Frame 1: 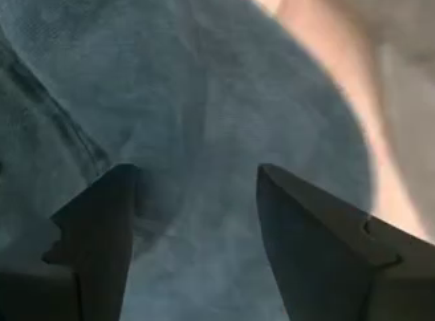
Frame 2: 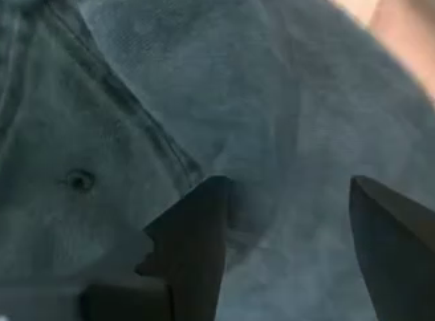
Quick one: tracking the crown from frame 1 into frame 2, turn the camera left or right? Right
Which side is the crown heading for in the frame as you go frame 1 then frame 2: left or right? Right
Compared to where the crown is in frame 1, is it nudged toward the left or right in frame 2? Right
